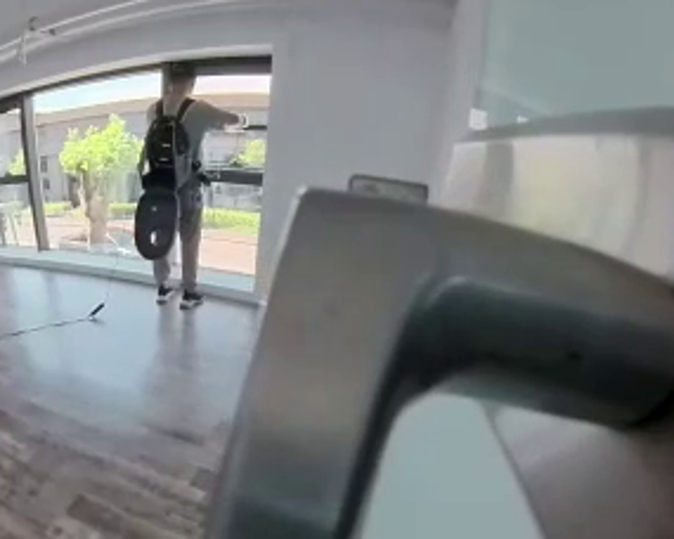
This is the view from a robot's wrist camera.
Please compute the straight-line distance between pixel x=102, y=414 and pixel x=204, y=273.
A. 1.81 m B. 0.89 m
A.
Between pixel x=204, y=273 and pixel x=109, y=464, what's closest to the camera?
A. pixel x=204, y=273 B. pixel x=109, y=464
B.
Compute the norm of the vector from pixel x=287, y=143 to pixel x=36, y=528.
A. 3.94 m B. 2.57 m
B.
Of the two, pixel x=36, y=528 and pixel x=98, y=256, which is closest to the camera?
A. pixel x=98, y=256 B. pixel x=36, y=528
B.
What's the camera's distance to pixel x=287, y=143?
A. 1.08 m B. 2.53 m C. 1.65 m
B.
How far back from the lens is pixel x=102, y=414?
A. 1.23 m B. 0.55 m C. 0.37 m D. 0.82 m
A.
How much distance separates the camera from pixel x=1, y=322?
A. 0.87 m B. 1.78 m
B.
